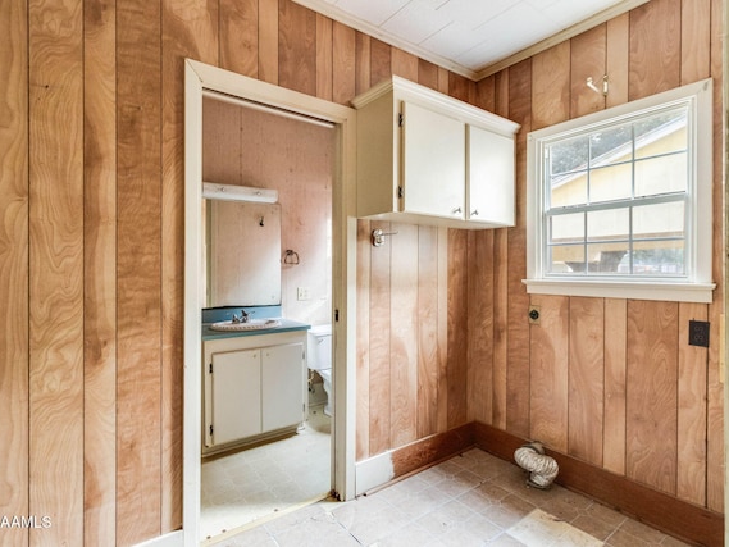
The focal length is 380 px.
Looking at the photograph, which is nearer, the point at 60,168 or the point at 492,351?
the point at 60,168

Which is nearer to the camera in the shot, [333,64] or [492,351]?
[333,64]

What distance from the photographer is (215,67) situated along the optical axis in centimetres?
167

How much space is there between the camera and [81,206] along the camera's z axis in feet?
4.56

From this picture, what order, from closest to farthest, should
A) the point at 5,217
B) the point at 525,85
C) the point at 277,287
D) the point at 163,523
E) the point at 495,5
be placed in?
the point at 5,217 → the point at 163,523 → the point at 495,5 → the point at 525,85 → the point at 277,287

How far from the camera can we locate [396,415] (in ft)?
7.71

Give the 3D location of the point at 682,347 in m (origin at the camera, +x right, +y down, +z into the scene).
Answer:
(1.53, 0.36, 1.91)

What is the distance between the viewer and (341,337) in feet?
6.96

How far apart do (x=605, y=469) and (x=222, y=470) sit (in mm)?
2260

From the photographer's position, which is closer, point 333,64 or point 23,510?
point 23,510

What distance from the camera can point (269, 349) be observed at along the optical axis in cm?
273

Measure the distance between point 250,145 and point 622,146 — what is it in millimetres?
2572

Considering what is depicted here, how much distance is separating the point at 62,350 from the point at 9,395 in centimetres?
20

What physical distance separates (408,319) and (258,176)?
1771 mm

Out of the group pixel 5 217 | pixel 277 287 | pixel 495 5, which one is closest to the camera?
pixel 5 217

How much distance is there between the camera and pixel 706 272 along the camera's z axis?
5.98ft

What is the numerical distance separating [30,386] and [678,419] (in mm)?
2808

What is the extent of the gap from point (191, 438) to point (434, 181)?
1.70m

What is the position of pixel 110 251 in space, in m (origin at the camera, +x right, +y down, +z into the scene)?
(-1.00, -0.09, 1.45)

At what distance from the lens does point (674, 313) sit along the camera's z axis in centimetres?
192

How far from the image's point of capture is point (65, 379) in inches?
54.0

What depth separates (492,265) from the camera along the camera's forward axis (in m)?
2.68

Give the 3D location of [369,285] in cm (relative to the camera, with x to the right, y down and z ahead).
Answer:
(2, 7, 223)
